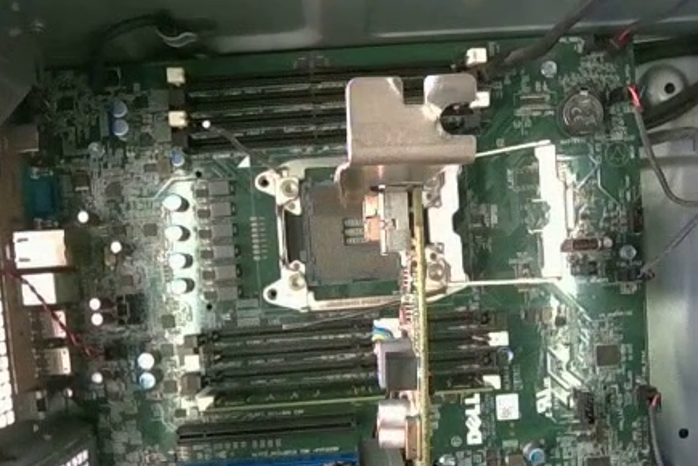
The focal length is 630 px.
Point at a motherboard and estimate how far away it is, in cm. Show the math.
Pixel: (239, 301)
Endpoints: (32, 326), (642, 290)
Apparent span = sqrt((642 - 32)^2 + (326 - 290)^2) = 611 px
True span ≈ 30.4 cm
Distance from the camera = focal length * true span / apparent span = 630 * 30.4 / 611 = 31.3 cm
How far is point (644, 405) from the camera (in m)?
0.326
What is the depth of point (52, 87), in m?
0.312
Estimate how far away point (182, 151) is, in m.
0.312
